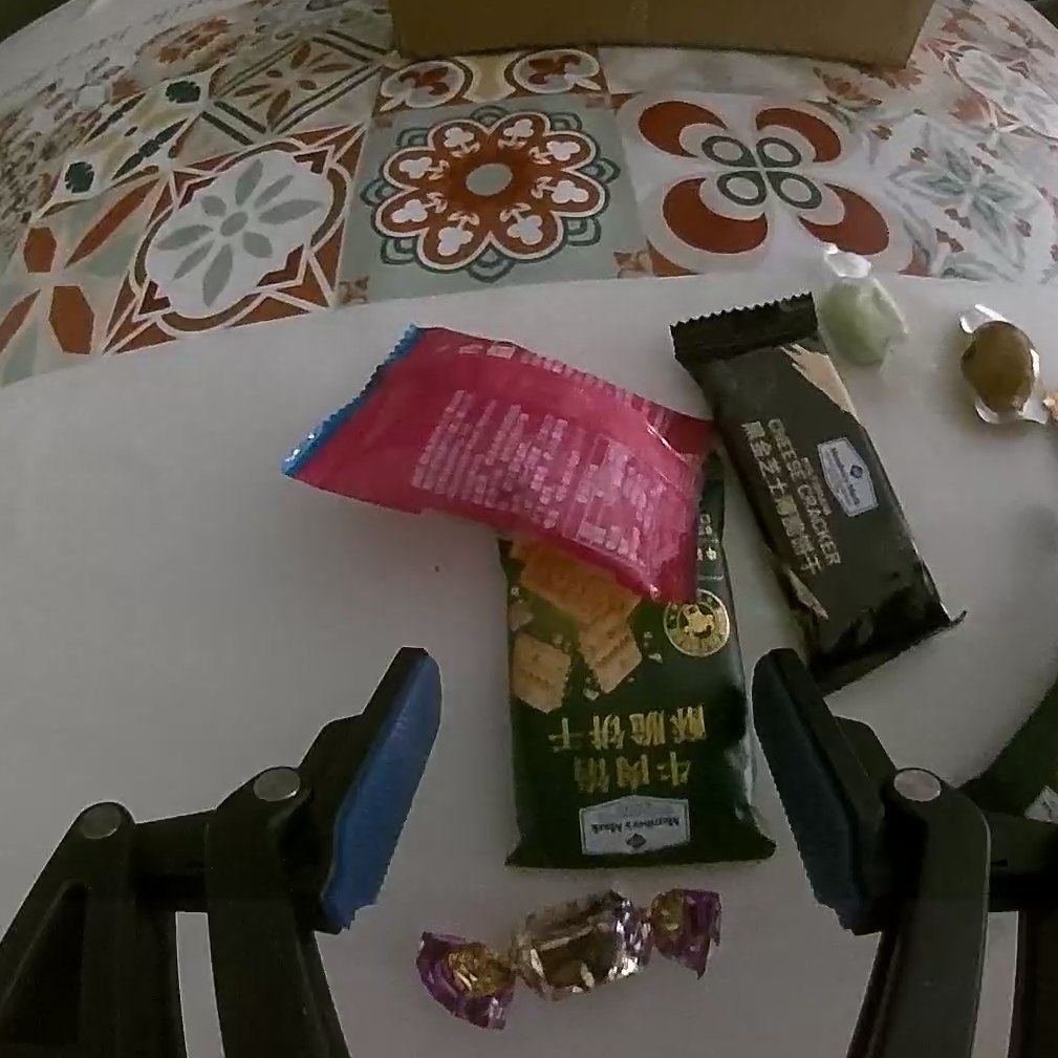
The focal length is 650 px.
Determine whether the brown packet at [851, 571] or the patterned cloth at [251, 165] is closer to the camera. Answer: The brown packet
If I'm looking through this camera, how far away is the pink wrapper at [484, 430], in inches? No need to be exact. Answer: 5 inches
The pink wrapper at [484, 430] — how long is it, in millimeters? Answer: 76 millimeters
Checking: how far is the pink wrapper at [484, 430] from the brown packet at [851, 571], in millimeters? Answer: 82 millimeters
